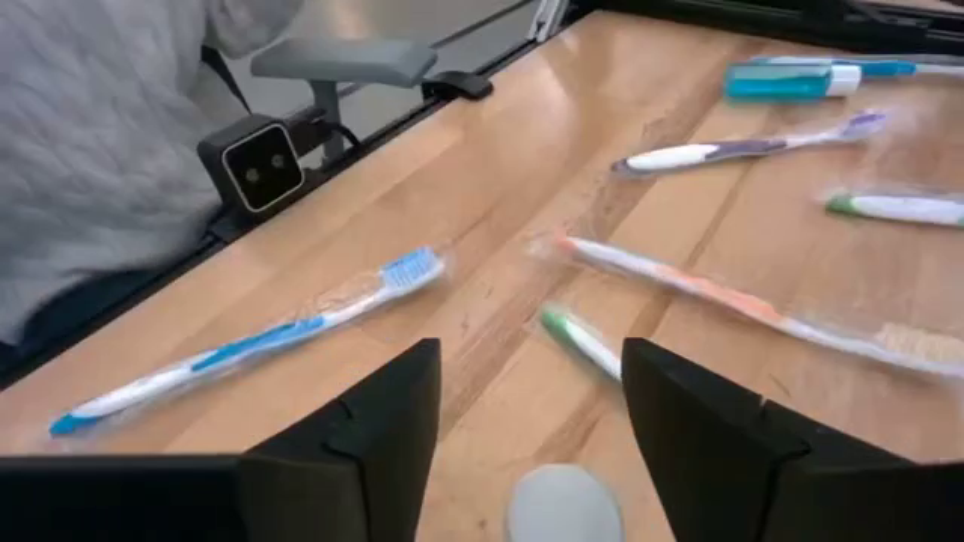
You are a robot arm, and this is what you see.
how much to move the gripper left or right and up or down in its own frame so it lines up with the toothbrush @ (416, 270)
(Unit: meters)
The in-plane displacement from the gripper axis to the toothbrush @ (416, 270) amounts to 0.048 meters to the left and 0.035 meters down.

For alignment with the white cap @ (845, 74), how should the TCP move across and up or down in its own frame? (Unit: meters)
Aligning the claw with the white cap @ (845, 74) in gripper coordinates takes 0.279 meters to the right and 0.070 meters up.

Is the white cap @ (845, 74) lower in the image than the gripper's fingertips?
No.

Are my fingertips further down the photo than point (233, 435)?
No.

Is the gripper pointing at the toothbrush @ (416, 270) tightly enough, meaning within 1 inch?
No.

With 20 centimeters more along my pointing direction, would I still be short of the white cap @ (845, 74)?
Yes.

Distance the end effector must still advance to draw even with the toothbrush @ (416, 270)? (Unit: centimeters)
The approach depth from the fingertips to the toothbrush @ (416, 270) is about 15.1 centimeters.

